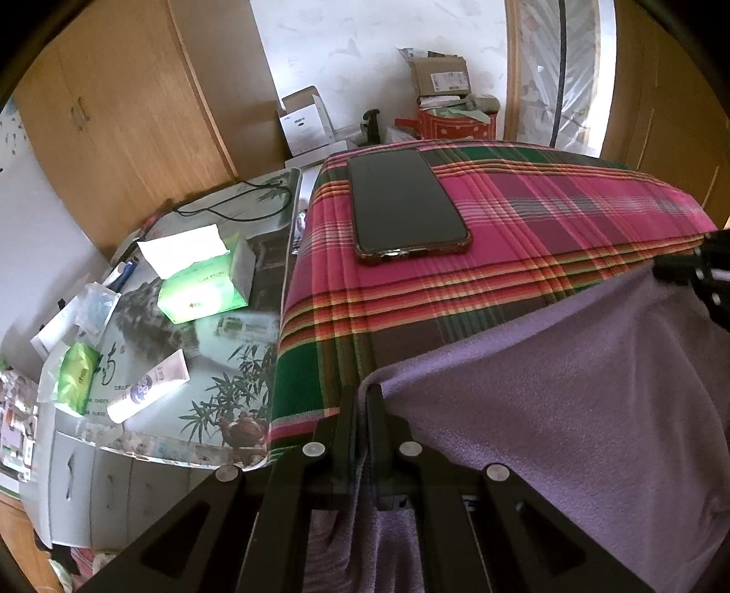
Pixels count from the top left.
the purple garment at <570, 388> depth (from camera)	10.6 cm
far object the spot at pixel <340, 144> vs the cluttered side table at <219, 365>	The spot at pixel <340, 144>
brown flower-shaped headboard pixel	Not in frame
